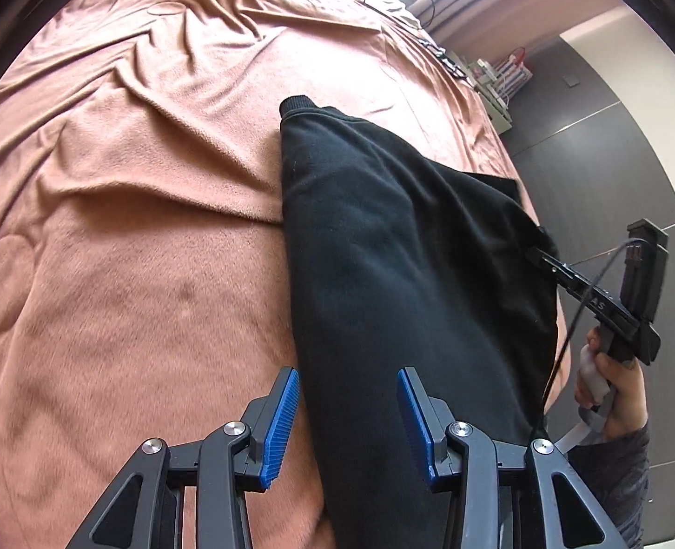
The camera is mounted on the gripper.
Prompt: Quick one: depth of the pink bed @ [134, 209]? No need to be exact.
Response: 12 cm

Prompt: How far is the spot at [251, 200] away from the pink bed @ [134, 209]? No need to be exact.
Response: 7 cm

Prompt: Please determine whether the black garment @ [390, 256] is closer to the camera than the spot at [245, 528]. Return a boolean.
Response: false

